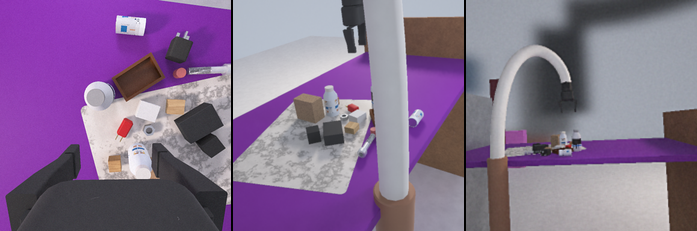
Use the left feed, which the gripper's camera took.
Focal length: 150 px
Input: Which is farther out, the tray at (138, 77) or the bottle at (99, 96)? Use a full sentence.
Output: Comparing how far the tray at (138, 77) and the bottle at (99, 96) are from the camera, the farther is the tray.
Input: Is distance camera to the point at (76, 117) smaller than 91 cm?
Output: yes
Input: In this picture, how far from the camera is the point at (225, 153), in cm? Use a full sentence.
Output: From where the picture was taken, the point at (225, 153) is about 38.4 cm away.
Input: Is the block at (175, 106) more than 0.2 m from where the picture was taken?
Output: yes
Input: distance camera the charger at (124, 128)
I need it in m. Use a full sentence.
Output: In this image, the depth of the charger at (124, 128) is roughly 0.357 m.
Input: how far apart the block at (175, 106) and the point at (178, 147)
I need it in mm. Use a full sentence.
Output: Between the block at (175, 106) and the point at (178, 147), the distance is 114 mm.
